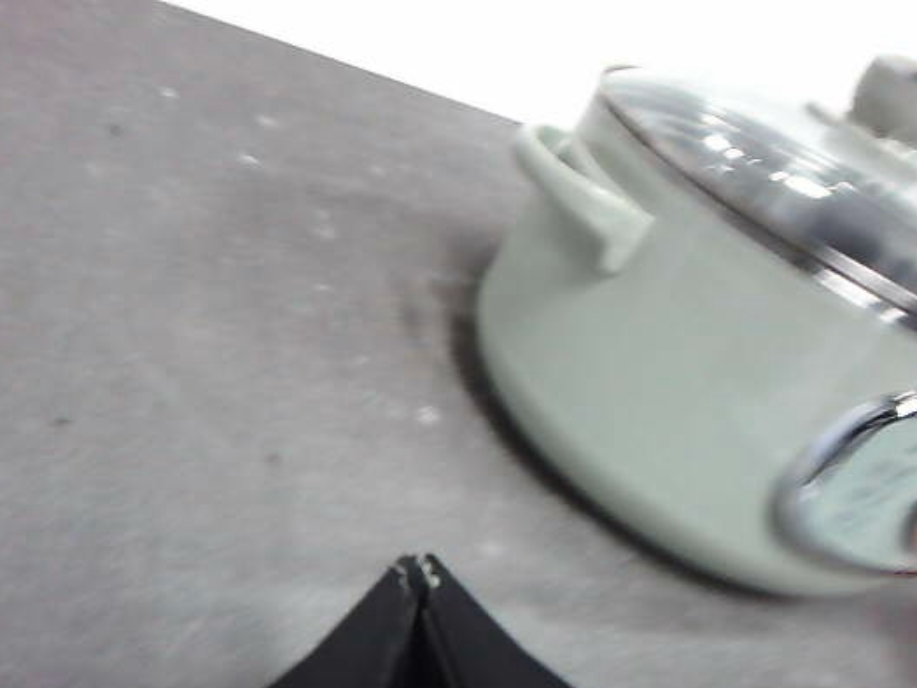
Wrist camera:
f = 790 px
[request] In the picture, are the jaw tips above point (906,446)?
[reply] No.
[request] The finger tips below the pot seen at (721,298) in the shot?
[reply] Yes.
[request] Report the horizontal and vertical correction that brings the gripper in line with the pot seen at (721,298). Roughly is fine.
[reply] 0.10 m to the right; 0.02 m up.
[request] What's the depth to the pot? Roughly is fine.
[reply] 0.27 m.
